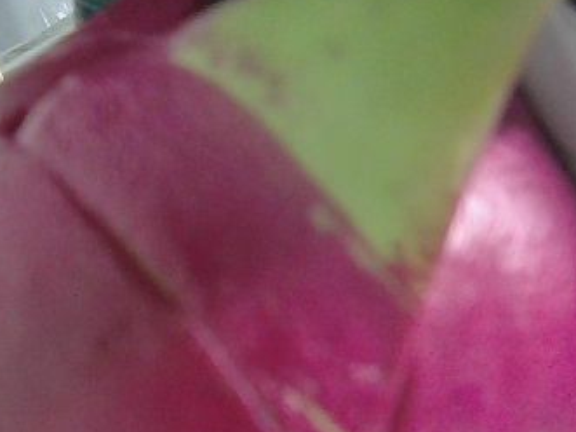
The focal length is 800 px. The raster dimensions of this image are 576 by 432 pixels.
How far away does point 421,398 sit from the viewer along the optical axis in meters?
0.074

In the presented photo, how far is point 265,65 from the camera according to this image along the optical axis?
0.241 feet

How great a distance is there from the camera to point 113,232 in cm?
7.2

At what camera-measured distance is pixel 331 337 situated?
2.83 inches

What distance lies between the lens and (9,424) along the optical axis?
7.0cm

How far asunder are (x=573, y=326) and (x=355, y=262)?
0.025 m

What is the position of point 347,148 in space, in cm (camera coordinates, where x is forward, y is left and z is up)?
(7.2, -0.5, 0.6)

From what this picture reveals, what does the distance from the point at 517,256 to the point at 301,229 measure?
22 mm

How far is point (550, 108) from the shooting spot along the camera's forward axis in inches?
3.27

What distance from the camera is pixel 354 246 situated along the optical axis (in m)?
0.073

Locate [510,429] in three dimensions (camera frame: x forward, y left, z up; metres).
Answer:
(0.079, -0.022, -0.021)

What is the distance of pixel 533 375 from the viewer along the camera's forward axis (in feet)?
0.262

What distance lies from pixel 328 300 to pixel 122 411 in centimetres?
2.1

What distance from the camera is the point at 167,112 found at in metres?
0.074

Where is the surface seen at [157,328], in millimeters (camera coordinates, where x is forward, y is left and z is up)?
(71, 12, -10)

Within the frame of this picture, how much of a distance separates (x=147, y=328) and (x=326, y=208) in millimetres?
19

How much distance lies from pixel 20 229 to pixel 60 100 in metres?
0.013
